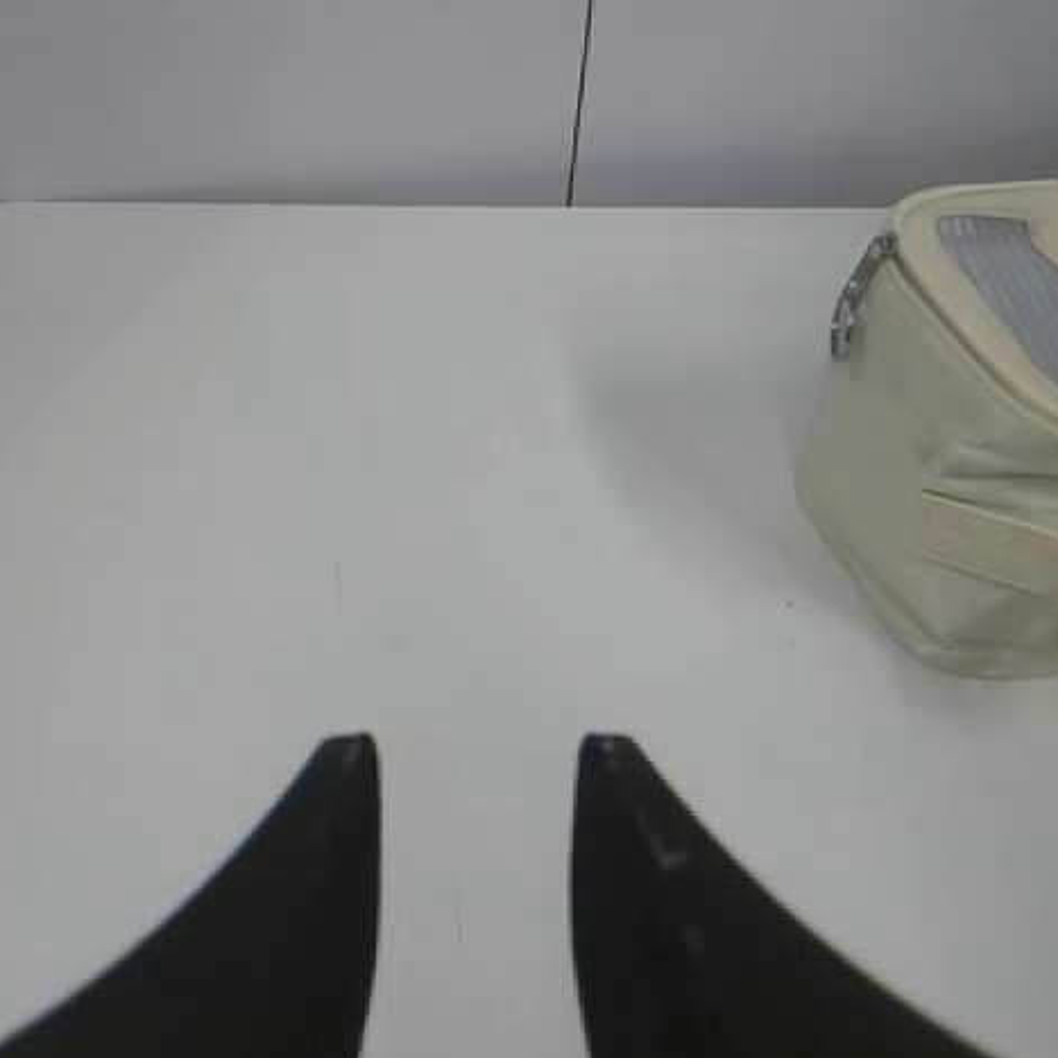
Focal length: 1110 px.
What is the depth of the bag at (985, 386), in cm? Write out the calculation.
Actual size ≈ 19.6 cm
Endpoints: (985, 184), (985, 678)
Size in pixels = 678 - 184 = 494 px
Depth = focal length · actual size / size in pixels = 1110 · 19.6 / 494 = 44.0 cm
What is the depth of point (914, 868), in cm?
39.2
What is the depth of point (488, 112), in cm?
70.2
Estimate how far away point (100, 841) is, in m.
0.394
